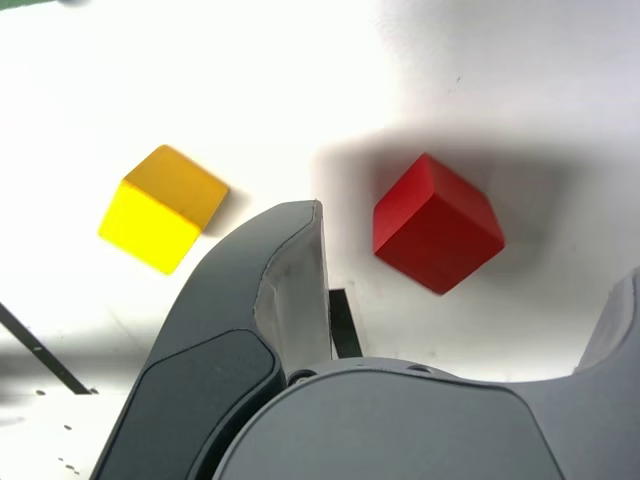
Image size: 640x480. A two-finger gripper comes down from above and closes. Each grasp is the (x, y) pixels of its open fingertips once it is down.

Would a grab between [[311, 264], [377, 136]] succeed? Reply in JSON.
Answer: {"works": false, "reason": "slips"}

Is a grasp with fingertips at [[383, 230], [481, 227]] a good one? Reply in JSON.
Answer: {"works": false, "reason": "finger_hits_object"}

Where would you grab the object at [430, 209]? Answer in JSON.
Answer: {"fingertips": [[368, 230], [499, 185]]}

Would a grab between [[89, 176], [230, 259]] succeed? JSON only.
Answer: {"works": true}

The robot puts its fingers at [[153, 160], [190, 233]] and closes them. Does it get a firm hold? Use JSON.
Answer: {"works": false, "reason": "too_narrow"}

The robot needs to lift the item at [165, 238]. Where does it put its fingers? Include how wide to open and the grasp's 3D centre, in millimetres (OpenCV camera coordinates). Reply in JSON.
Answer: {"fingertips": [[118, 164], [225, 232]], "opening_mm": 63, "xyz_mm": [-75, -21, 205]}

